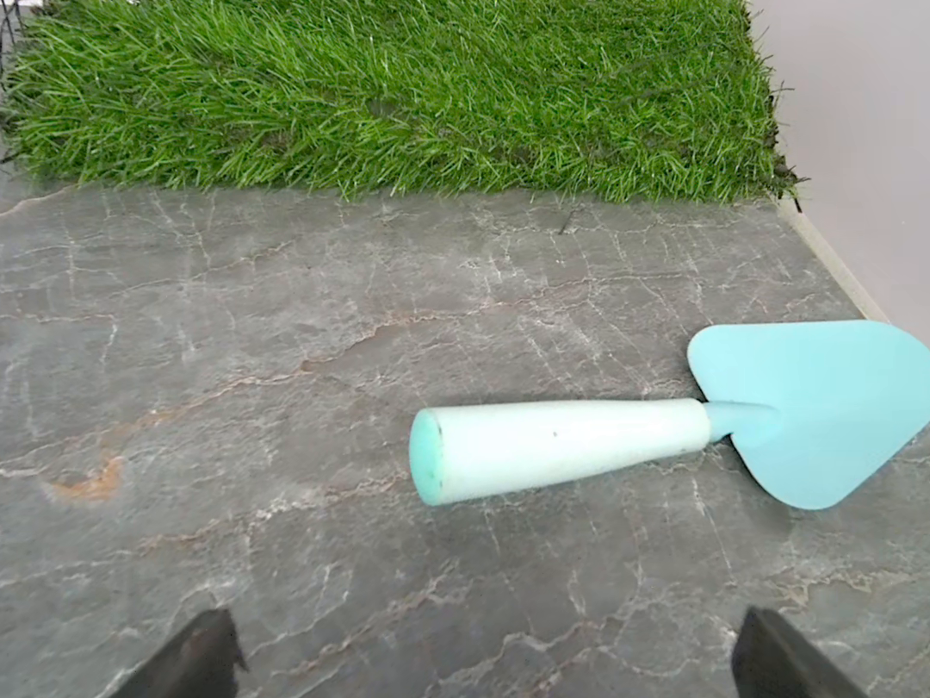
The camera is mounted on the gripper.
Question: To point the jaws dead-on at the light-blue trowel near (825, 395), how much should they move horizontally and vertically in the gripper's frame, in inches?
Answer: Aligning the claw with the light-blue trowel near (825, 395) in the tool frame takes 5.0 inches right and 1.2 inches down.

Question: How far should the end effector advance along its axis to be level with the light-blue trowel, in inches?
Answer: The light-blue trowel lies ahead of the gripper tips, along the gripper axis, by 4.7 inches.

